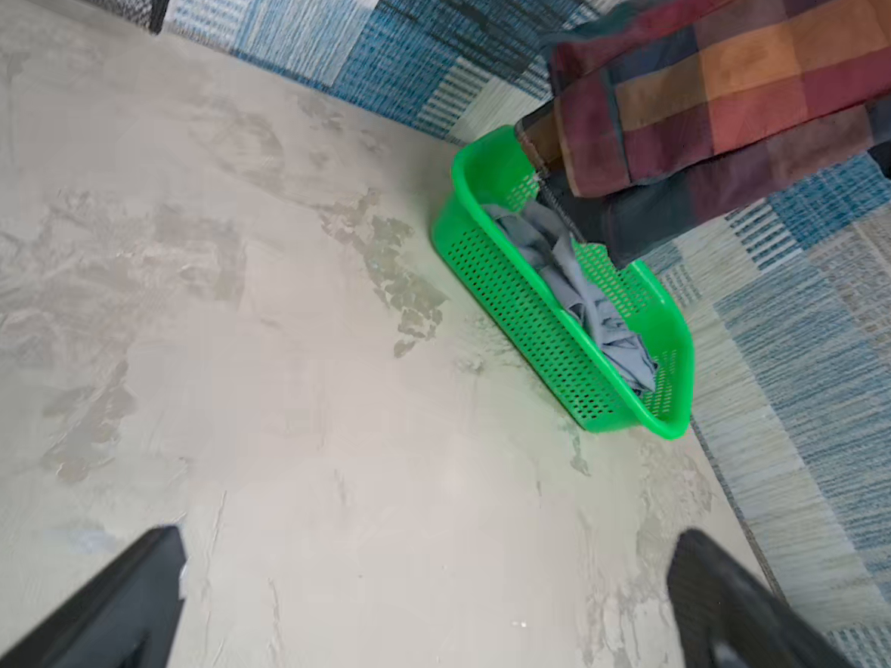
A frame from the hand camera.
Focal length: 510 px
Q: Which way is the plaid cloth at column 809, row 38, left or right of the gripper jaws?
A: Right
Q: Robot self-check: advance 50cm in gripper direction; still short of the plaid cloth at column 809, row 38? (Y/N)
A: N
Q: In the wrist camera, up or down from the end effector centerline, how far is the plaid cloth at column 809, row 38? No need to be exact.
A: 7cm up
